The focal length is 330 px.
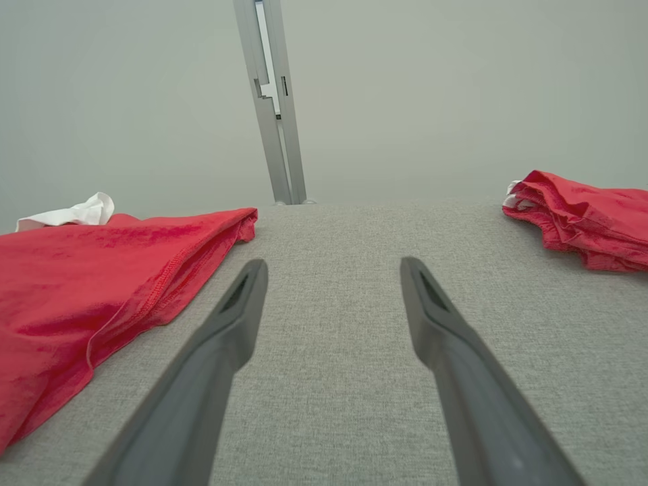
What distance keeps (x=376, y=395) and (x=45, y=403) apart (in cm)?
21.2

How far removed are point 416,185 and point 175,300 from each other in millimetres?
582

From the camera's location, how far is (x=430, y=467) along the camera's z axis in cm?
16.6

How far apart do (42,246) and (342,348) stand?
0.26 meters

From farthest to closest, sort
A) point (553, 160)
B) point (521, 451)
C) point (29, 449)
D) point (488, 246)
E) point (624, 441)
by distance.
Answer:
1. point (553, 160)
2. point (488, 246)
3. point (29, 449)
4. point (624, 441)
5. point (521, 451)

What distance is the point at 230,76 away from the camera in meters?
0.65

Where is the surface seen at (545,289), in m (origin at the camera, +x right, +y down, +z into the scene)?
(0.172, 0.037, 0.259)

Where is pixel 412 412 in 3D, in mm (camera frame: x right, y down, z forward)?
(50, 96, 189)

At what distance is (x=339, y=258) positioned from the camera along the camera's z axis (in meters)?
0.32

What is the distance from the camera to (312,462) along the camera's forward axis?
6.81 inches

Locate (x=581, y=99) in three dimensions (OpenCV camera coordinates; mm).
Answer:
(476, -265, 605)

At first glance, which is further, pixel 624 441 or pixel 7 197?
pixel 7 197

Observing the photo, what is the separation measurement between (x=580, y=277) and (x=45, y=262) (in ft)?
1.41

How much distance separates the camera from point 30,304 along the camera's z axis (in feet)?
0.74

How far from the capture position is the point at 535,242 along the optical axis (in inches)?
12.41

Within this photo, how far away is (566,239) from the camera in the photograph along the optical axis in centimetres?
26.8

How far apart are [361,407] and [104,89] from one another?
2.654 feet

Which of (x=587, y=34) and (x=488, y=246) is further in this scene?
(x=587, y=34)

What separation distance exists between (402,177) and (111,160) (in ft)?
2.21

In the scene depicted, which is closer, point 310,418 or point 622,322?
point 310,418

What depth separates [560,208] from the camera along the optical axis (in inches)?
10.94

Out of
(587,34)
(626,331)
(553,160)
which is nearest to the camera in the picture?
(626,331)

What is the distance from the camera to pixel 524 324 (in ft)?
0.76
